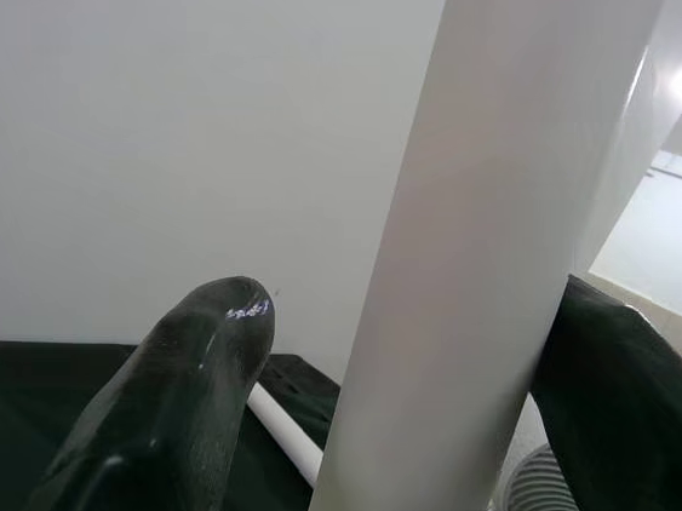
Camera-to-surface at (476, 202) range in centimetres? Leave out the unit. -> 7.0
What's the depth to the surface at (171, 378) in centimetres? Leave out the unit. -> 6.3
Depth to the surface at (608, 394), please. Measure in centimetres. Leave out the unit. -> 6.7
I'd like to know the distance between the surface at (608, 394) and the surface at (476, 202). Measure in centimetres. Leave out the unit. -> 3.2
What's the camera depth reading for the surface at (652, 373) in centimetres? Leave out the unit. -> 6.3
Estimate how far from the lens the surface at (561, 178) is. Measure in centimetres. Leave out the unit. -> 7.0
